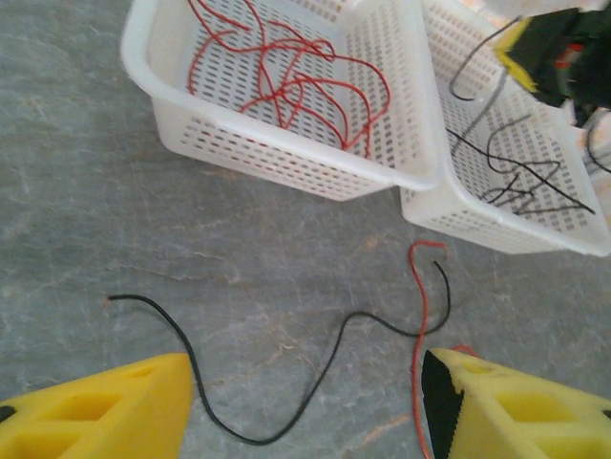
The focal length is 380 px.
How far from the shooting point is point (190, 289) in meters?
0.291

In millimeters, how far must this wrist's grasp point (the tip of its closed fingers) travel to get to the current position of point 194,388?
202

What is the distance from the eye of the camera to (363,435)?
308 millimetres

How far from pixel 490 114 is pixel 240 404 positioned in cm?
57.5

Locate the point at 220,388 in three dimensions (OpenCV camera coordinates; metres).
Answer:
(-0.059, 0.115, 0.272)

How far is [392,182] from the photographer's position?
29.3 cm

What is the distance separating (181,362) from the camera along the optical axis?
0.088 meters

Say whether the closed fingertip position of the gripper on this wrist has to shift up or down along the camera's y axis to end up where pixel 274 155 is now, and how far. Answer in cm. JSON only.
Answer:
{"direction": "up", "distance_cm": 9.3}

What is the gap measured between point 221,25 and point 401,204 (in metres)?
0.286

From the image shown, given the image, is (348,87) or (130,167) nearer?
(130,167)

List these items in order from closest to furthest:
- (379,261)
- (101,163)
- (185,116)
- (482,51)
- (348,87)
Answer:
(185,116) < (101,163) < (379,261) < (348,87) < (482,51)

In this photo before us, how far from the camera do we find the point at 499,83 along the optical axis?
593 millimetres

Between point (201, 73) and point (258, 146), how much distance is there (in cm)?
15.1

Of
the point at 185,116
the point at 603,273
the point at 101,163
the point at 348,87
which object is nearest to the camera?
the point at 185,116

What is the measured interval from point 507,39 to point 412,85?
0.292 ft

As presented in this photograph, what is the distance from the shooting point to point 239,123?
0.241 metres

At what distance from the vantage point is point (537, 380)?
7.2cm

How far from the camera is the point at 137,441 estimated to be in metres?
0.067

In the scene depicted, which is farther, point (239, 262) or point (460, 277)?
point (460, 277)

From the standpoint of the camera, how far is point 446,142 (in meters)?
0.348

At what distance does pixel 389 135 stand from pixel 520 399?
340mm

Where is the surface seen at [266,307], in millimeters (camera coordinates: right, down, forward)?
(-28, 64, 314)

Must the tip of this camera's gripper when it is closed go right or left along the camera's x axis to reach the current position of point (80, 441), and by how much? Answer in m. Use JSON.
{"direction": "left", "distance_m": 0.035}

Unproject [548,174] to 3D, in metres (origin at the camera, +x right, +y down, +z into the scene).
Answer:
(0.335, -0.075, 0.503)

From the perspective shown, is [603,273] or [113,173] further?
[603,273]

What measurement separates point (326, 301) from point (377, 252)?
0.088m

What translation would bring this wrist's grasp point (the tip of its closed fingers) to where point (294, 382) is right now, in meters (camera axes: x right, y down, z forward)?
(-0.006, 0.086, 0.206)
